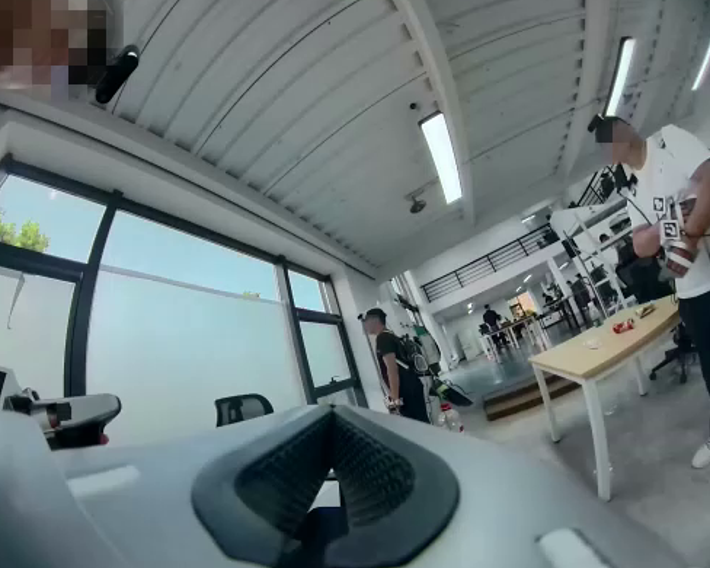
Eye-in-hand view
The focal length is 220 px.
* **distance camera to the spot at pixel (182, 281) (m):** 1.3
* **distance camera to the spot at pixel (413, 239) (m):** 3.4
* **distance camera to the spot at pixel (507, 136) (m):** 1.9
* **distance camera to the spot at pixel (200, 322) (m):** 1.2
